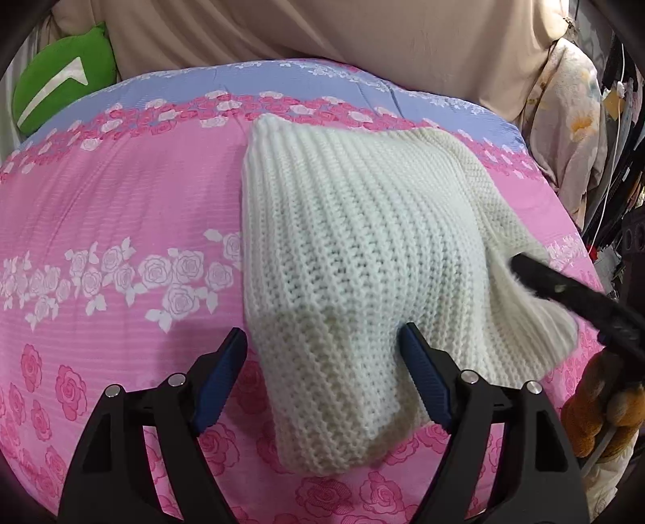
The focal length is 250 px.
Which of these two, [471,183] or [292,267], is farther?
[471,183]

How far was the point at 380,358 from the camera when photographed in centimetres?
10.3

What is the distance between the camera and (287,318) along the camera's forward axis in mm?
107

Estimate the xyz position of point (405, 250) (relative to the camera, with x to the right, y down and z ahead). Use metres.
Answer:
(0.041, -0.005, 0.116)

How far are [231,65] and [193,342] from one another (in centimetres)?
50.4

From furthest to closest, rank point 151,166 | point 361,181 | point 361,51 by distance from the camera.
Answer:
1. point 361,51
2. point 151,166
3. point 361,181

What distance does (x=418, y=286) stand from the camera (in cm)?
11.7

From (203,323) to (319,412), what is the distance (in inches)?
3.49

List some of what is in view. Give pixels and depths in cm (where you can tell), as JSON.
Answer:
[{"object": "orange-brown glove", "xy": [596, 419]}, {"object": "cream knit sweater", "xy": [363, 250], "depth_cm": 11.0}, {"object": "pink bedspread", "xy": [120, 225], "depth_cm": 15.6}, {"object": "beige curtain", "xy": [322, 32]}, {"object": "green cushion", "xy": [60, 76]}]

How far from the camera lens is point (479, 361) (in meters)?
0.11

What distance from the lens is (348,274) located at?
0.11m

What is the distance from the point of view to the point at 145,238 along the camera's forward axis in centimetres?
15.6

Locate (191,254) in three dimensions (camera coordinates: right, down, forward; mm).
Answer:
(-91, -5, 158)

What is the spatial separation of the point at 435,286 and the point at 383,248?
0.04 meters

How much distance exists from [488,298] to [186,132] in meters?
0.34

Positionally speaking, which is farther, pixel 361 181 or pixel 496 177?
pixel 496 177

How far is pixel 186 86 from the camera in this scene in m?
0.31

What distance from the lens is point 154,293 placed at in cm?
13.7
